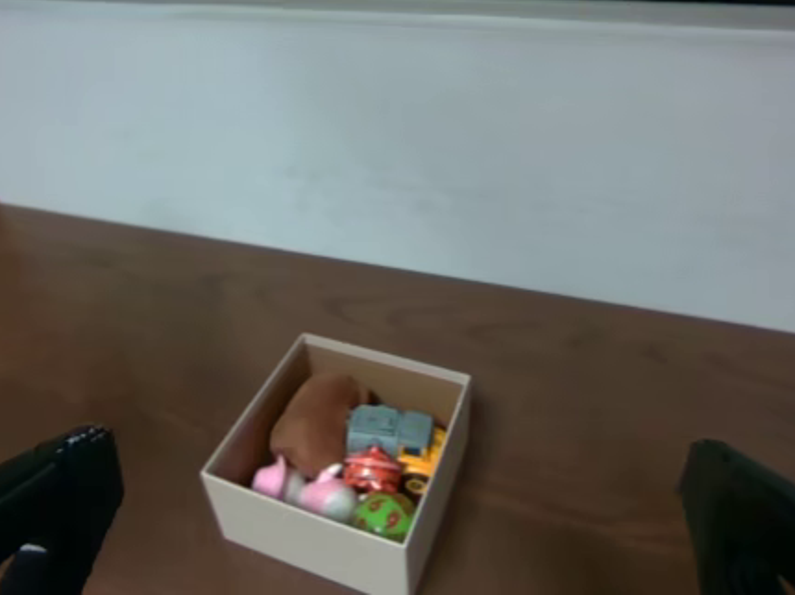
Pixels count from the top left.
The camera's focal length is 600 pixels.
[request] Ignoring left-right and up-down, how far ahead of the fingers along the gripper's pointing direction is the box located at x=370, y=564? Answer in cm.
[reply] Approx. 26.3 cm.
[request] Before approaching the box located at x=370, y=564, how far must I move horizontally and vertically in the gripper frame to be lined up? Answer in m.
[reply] The gripper should go 0.022 m to the left and 0.350 m down.
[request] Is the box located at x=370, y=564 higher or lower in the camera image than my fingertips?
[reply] In the camera image, the box located at x=370, y=564 appears lower than the fingertips.
